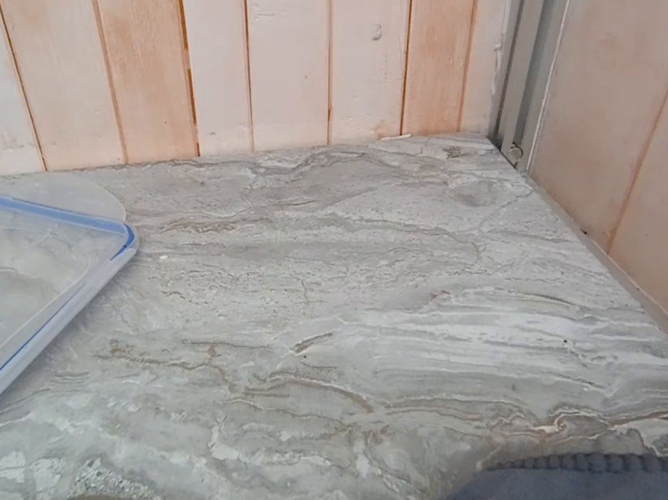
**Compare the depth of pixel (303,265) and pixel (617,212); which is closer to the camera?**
Pixel (303,265)

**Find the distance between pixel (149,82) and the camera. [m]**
0.462 m

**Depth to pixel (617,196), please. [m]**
0.424 m

